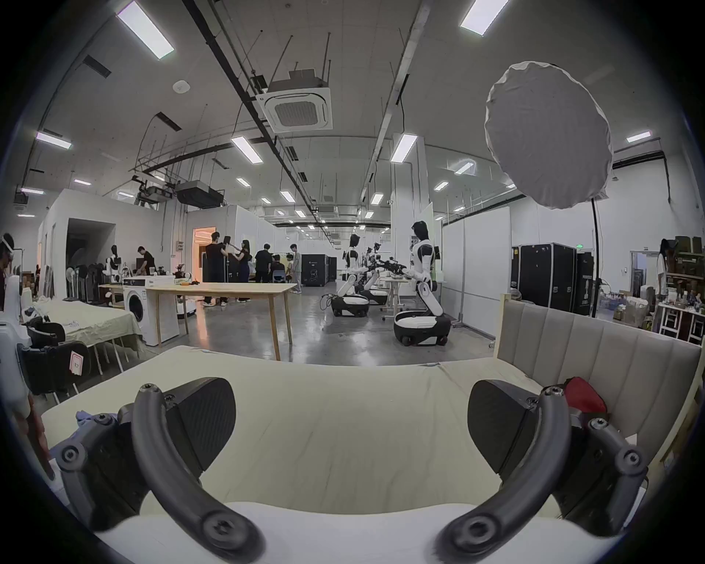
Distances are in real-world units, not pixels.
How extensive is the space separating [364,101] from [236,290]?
498.5 centimetres

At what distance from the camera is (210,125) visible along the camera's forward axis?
341.6 centimetres

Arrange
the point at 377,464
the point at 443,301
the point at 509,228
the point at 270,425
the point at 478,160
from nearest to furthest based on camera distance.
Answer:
the point at 377,464
the point at 270,425
the point at 509,228
the point at 443,301
the point at 478,160

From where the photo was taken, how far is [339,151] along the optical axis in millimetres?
6277

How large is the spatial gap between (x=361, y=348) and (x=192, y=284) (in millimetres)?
2199

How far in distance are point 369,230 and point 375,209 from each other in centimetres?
99.7

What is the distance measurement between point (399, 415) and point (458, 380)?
0.378 m

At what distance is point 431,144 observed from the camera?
547.7 cm

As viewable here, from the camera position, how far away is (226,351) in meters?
2.038

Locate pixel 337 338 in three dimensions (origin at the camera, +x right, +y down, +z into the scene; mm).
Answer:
(-194, 749, 2701)

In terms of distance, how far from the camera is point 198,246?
6.212 metres

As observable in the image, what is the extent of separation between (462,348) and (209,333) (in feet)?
11.161

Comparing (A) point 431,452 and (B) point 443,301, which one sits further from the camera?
(B) point 443,301

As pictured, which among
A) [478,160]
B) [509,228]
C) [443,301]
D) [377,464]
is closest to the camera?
[377,464]

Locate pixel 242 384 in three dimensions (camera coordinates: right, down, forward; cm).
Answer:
(-47.7, 44.5, 75.2)

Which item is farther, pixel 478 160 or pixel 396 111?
pixel 478 160

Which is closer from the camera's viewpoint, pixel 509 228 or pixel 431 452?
pixel 431 452

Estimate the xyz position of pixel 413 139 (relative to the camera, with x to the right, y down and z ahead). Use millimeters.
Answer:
(1136, -2678, 3199)

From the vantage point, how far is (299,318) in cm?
373.1

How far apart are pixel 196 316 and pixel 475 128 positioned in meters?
8.156

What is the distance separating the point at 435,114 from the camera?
385.5cm

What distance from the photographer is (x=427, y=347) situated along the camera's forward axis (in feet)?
7.598

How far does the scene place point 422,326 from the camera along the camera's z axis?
7.577 feet
